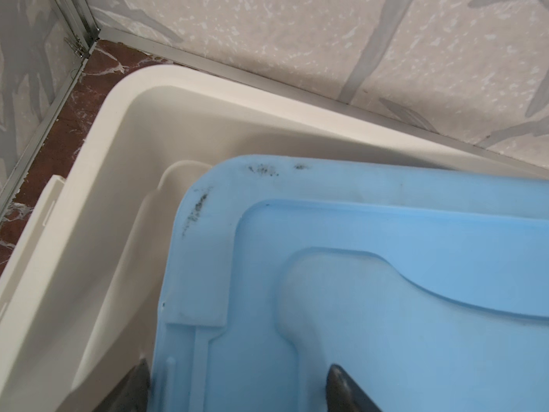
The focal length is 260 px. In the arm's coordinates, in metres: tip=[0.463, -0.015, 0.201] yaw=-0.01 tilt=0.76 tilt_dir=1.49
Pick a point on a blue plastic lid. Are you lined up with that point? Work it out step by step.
Blue plastic lid: pixel (430, 279)
Where the gripper would land if lowered straight down: (233, 382)
Offset right in the image ~ 0.087 m
Offset up in the image ~ 0.035 m
Image right, in the arm's axes = (cos(yaw), sin(yaw)) = (cos(-0.01), sin(-0.01)) = (1.000, -0.010)
Image up, in the arm's axes = (-sin(yaw), cos(yaw)) = (0.010, 1.000)
Move = offset right * image right + offset up * image up = 0.087 * (1.000, -0.010) + 0.035 * (0.010, 1.000) = (0.087, 0.034) m
Goal = tip + move = (0.463, -0.015) + (0.087, 0.034) = (0.550, 0.019) m
Distance to move = sqrt(0.087**2 + 0.034**2) = 0.093 m
Lined up (within 0.02 m)? 0.093 >= 0.02, so no
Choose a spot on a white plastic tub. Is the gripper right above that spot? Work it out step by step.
White plastic tub: pixel (179, 119)
Where the gripper would land if lowered straight down: (233, 382)
Offset right in the image ~ -0.031 m
Offset up in the image ~ 0.133 m
Image right, in the arm's axes = (cos(yaw), sin(yaw)) = (cos(-0.01), sin(-0.01)) = (1.000, -0.010)
Image up, in the arm's axes = (-sin(yaw), cos(yaw)) = (0.010, 1.000)
Move = offset right * image right + offset up * image up = -0.031 * (1.000, -0.010) + 0.133 * (0.010, 1.000) = (-0.030, 0.133) m
Goal = tip + move = (0.463, -0.015) + (-0.030, 0.133) = (0.433, 0.118) m
Distance to move = sqrt((-0.030)**2 + 0.133**2) = 0.136 m
Lined up (within 0.02 m)? 0.136 >= 0.02, so no
